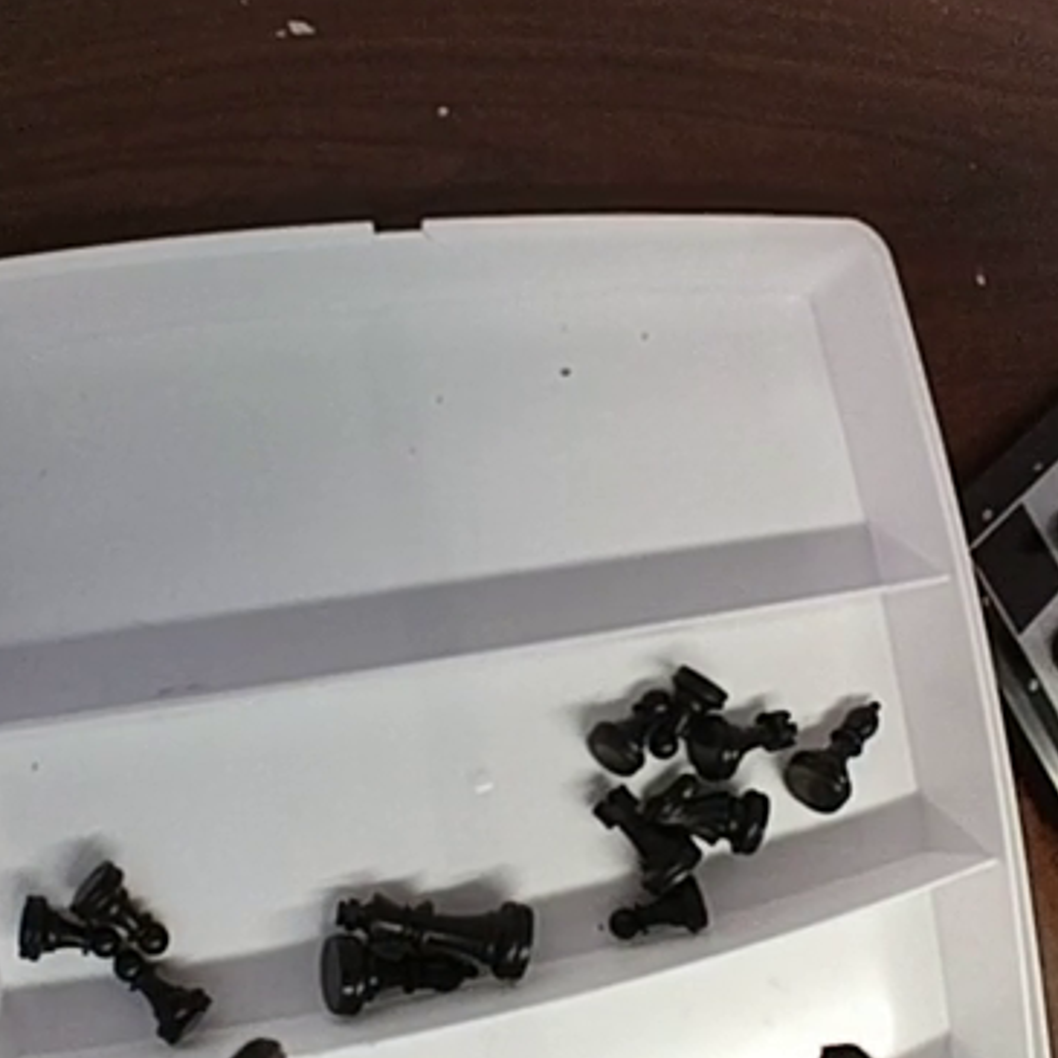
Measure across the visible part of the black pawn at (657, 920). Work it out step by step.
Physical size ≈ 2.3 cm
Edge pixels: (619, 936), (702, 902)
Size in pixels = √((702 - 619)² + (936 - 902)²) = 90 px
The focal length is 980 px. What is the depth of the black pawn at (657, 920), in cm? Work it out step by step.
Depth = focal length × physical size / size in pixels = 980 × 2.3 / 90 = 25.0 cm
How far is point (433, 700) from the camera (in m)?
0.24
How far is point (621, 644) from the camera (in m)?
0.26
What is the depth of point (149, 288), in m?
0.21
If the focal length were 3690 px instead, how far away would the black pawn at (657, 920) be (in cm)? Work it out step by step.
Depth = focal length × physical size / size in pixels = 3690 × 2.3 / 90 = 94.3 cm
